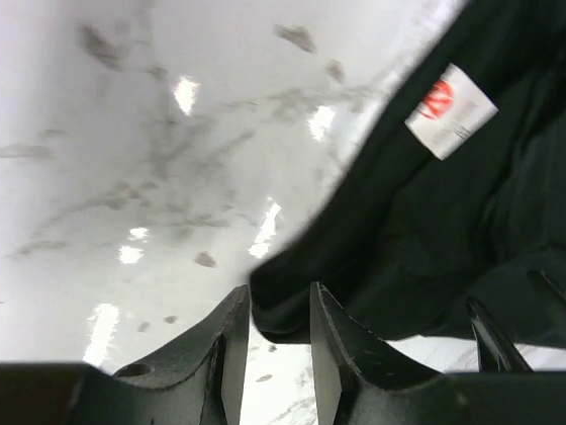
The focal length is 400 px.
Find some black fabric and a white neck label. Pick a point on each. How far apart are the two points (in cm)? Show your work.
Black fabric: pixel (418, 232), depth ≈ 21.0 cm
White neck label: pixel (454, 108), depth ≈ 16.6 cm
Offset across the image ≈ 5.1 cm
Depth offset = 21.0 - 16.6 = 4.4 cm
Straight-line distance = √(offset across the image² + depth offset²) = √(5.1² + 4.4²) = 6.7 cm
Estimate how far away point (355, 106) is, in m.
0.159
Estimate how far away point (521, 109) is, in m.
0.192
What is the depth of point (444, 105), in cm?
16.6
